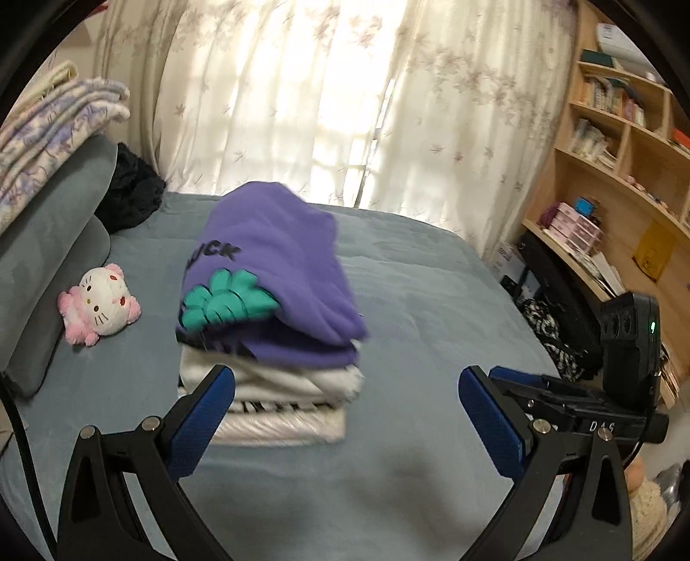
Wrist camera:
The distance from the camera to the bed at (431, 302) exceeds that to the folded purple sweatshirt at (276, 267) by 51.9 centimetres.
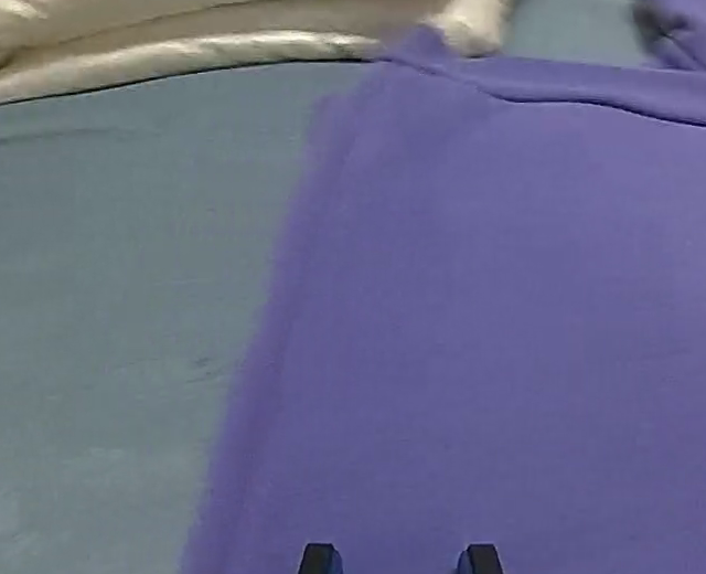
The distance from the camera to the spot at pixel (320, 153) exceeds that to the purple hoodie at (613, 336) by 4.3 centimetres.
